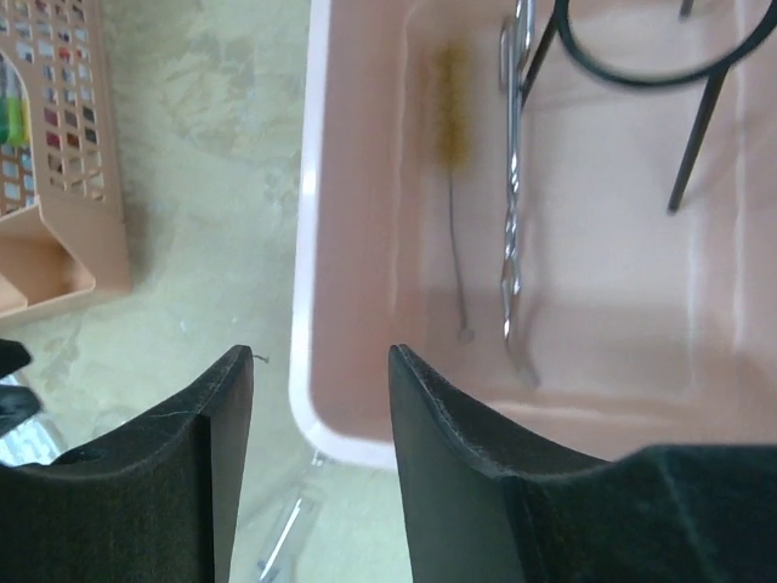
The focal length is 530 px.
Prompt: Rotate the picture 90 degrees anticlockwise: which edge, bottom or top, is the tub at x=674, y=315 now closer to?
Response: top

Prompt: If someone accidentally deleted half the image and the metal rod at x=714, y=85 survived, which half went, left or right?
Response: left

